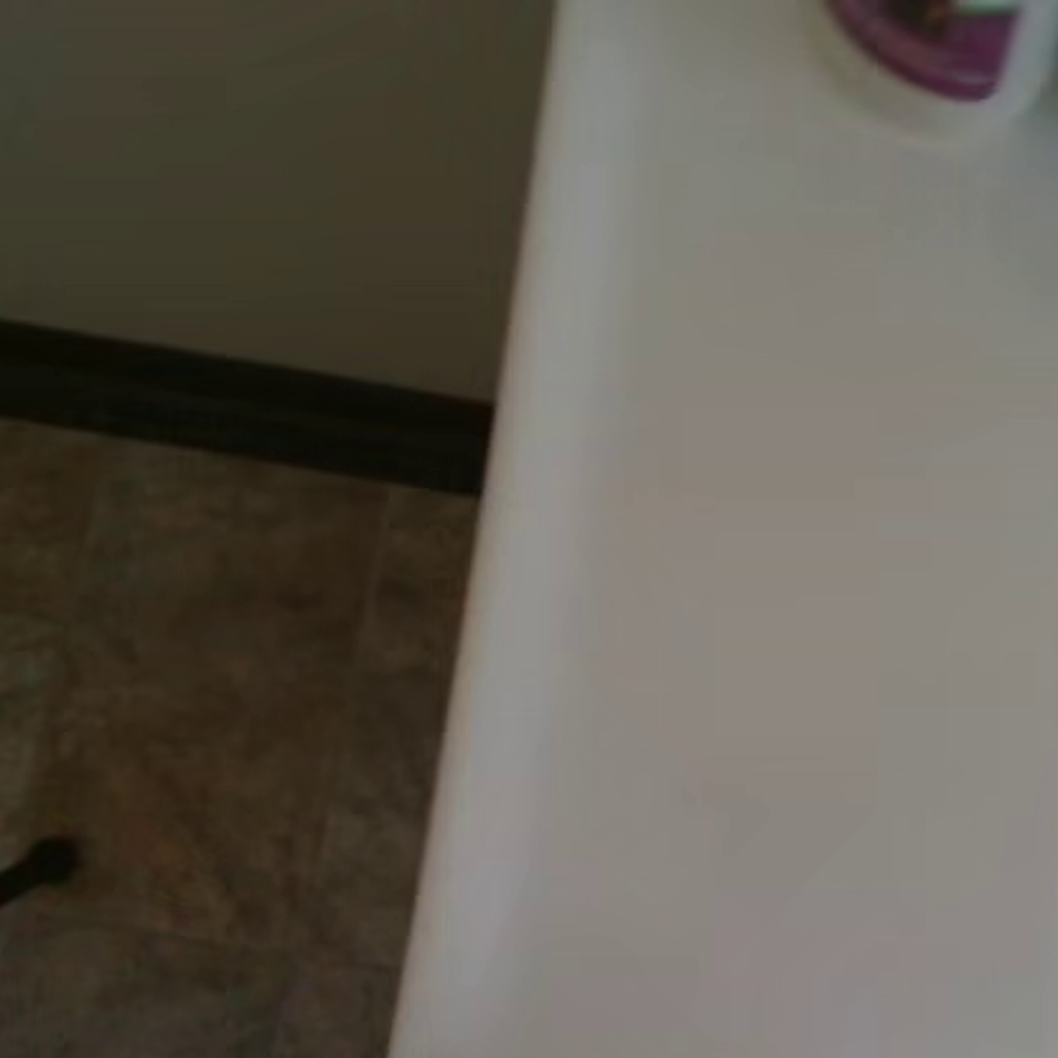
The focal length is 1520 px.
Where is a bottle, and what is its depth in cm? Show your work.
Position in the image: (944, 64)
Opposite edges: (843, 66), (1054, 66)
Span in the image = 1054 − 843 = 211 px
Physical span ≈ 3.4 cm
Depth = focal length × physical span / span in the image = 1520 × 3.4 / 211 = 24.5 cm
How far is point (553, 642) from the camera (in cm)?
23.8
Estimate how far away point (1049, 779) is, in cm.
24.0
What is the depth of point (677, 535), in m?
0.241
